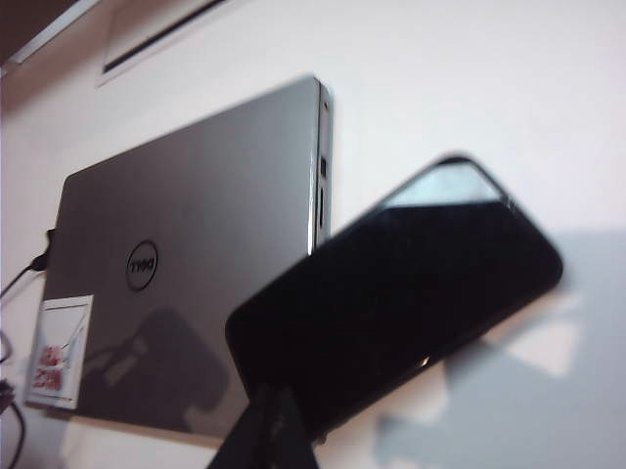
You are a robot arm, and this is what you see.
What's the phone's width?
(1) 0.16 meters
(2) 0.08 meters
2

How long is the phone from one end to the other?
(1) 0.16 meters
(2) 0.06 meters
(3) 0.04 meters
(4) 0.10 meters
1

